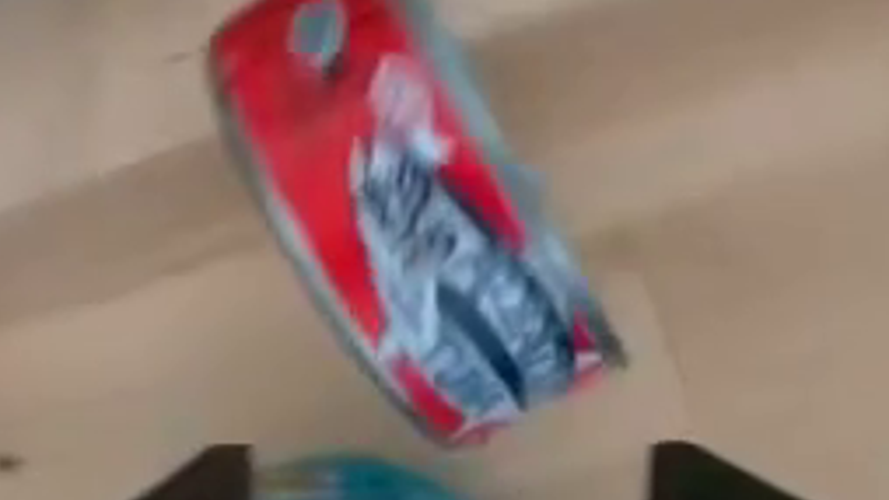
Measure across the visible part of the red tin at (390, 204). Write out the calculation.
Real span ≈ 3.6 cm
Edges: (293, 260), (503, 141)
Span in the image = sqrt((503 - 293)^2 + (260 - 141)^2) = 241 px
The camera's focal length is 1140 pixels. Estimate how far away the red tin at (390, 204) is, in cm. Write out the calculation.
Depth = focal length * real span / span in the image = 1140 * 3.6 / 241 = 17.0 cm
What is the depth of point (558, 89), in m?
0.24
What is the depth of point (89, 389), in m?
0.26
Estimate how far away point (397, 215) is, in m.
0.17
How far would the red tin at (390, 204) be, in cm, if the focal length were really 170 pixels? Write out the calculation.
Depth = focal length * real span / span in the image = 170 * 3.6 / 241 = 2.5 cm
